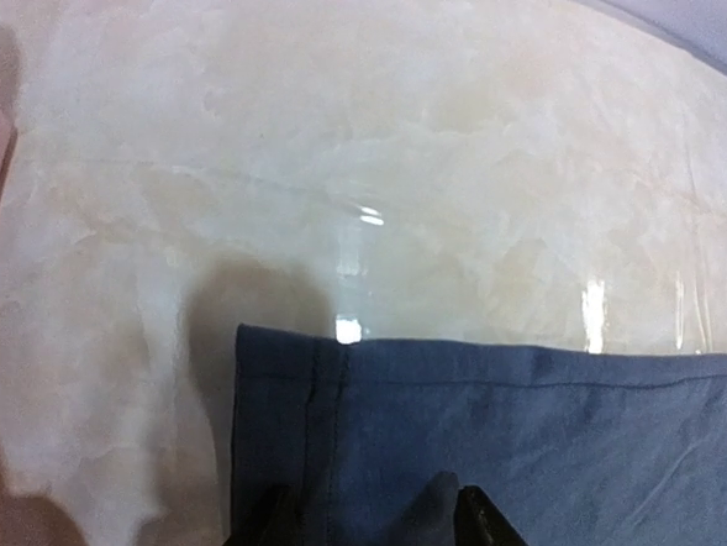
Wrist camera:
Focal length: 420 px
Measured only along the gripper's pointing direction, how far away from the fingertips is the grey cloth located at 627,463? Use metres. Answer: 0.016m.
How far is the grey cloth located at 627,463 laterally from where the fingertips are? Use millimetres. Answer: 83mm to the right.
